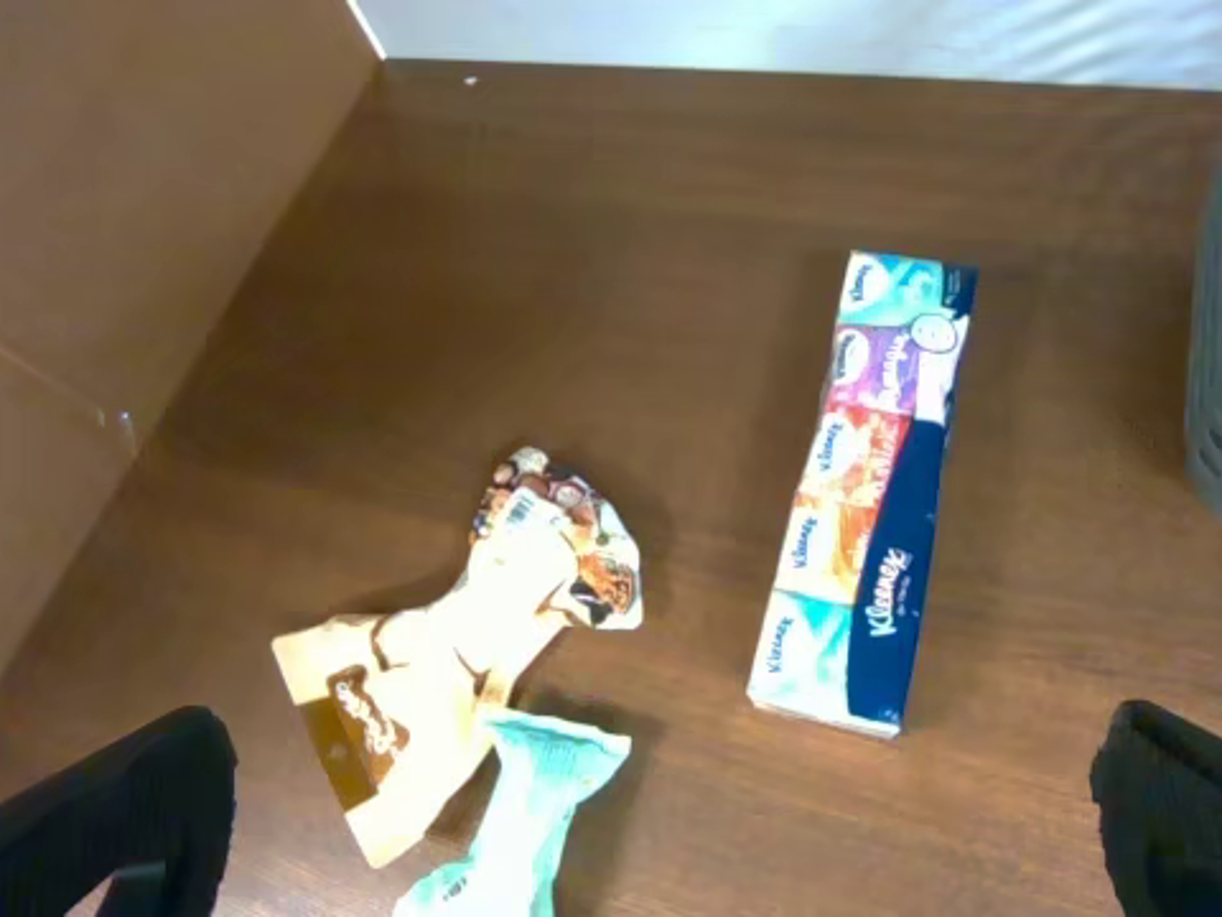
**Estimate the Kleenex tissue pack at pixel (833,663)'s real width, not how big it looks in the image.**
About 6.9 cm.

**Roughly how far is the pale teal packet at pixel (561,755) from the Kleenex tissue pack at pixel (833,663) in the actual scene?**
Roughly 15.1 cm in a straight line.

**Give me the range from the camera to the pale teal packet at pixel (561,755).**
Somewhere near 42.9 cm.

